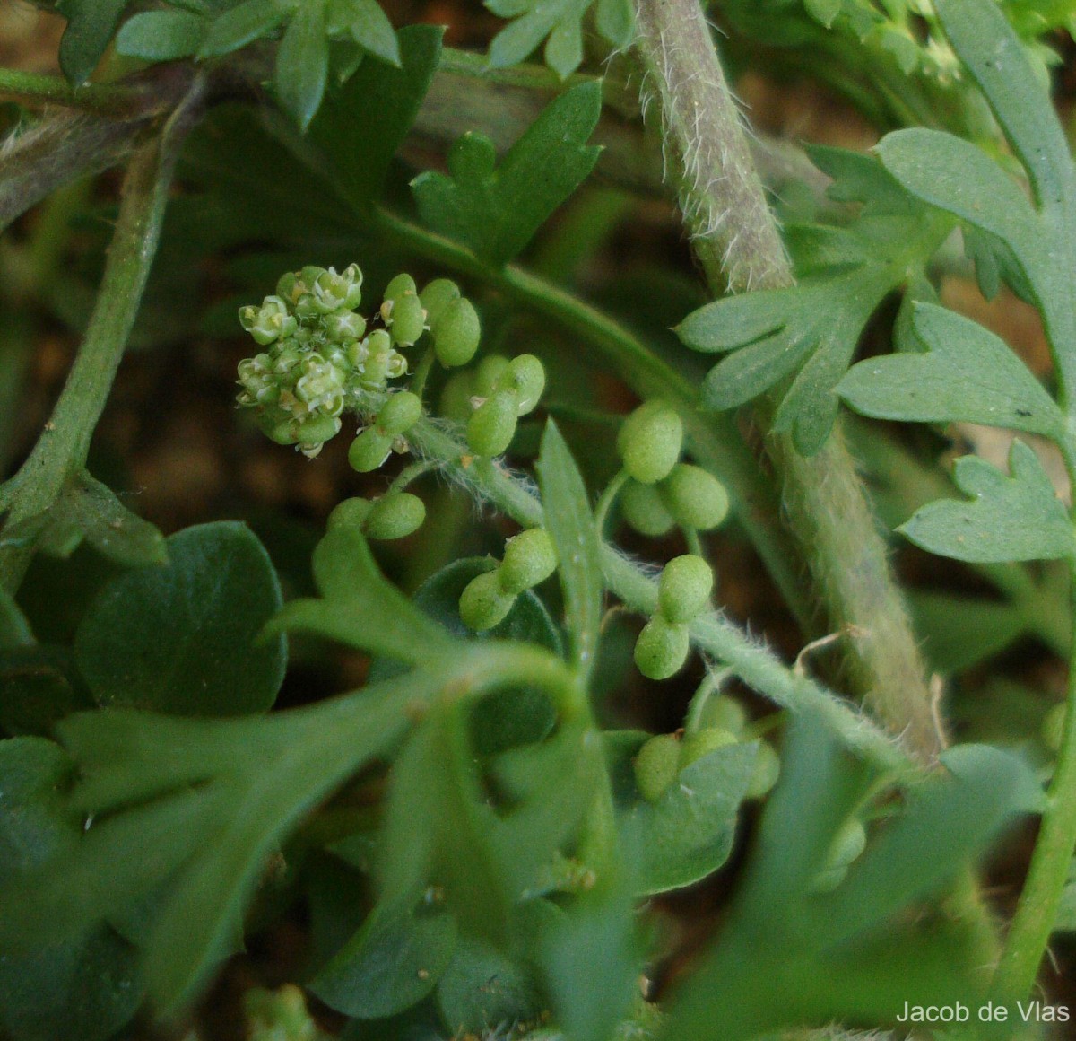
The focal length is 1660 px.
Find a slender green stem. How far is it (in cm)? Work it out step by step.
Position in the image: (645, 600)
Opposite edges: (412, 429), (907, 769)
Size in the image = sqrt((907 - 412)^2 + (769 - 429)^2) = 601 px
Actual size: about 1.2 cm
Depth = focal length * actual size / size in the image = 1660 * 1.2 / 601 = 3.3 cm
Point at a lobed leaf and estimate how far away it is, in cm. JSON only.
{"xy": [953, 379], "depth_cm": 3.0}
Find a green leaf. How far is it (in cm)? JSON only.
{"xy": [572, 545], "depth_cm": 2.7}
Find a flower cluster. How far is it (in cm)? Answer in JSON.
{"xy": [316, 356], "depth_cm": 2.9}
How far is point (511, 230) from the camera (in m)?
0.033
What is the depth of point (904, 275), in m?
0.033
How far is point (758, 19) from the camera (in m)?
0.036
